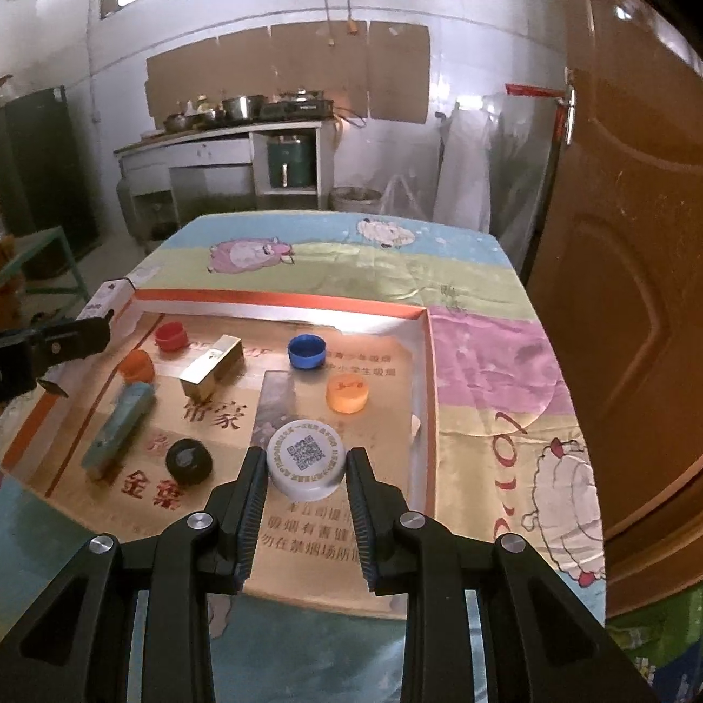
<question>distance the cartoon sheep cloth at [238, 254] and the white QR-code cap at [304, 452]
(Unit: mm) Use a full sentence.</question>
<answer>In the real scene, the cartoon sheep cloth at [238, 254] and the white QR-code cap at [304, 452] are separated by 364 millimetres, point to point.</answer>
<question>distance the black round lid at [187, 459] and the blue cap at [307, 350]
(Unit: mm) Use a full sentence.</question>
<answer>In the real scene, the black round lid at [187, 459] and the blue cap at [307, 350] are separated by 124 millimetres, point to point.</answer>
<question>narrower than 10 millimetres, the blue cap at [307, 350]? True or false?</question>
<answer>False</answer>
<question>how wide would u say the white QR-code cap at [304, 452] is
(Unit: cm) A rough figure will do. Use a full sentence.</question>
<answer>To grasp the white QR-code cap at [304, 452], the gripper must open about 3 centimetres.</answer>
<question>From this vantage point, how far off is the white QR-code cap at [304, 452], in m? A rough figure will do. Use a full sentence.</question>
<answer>The white QR-code cap at [304, 452] sits 0.12 metres from the camera.</answer>
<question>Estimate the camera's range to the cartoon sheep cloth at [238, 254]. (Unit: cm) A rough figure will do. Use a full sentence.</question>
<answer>In this image, the depth of the cartoon sheep cloth at [238, 254] is roughly 42 centimetres.</answer>
